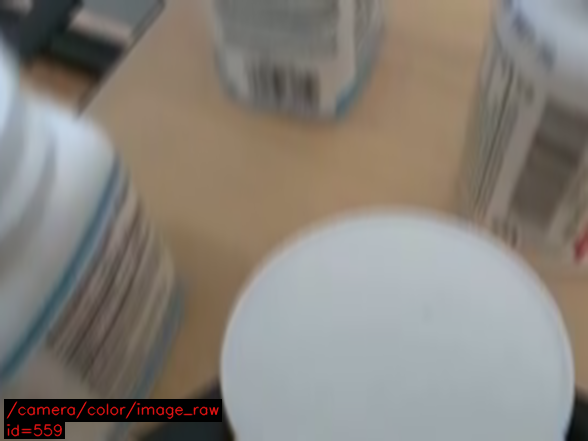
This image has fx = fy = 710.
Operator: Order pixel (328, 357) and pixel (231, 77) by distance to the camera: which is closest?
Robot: pixel (328, 357)
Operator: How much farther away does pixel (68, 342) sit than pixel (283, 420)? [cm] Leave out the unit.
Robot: 3.3
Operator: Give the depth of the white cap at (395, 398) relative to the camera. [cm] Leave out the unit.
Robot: 8.6
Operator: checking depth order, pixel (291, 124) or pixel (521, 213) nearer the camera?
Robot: pixel (521, 213)
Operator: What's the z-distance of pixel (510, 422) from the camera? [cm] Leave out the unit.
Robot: 8.3
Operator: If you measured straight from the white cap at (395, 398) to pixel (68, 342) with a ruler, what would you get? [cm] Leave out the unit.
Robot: 6.0
